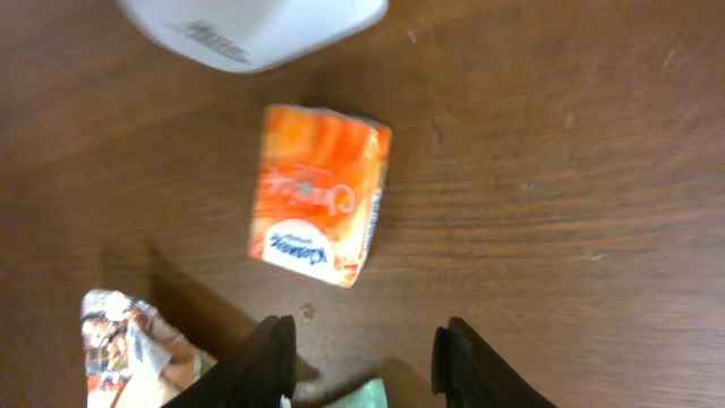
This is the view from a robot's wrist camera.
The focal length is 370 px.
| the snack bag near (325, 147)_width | 6 centimeters. |
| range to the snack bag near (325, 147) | 16 centimeters. |
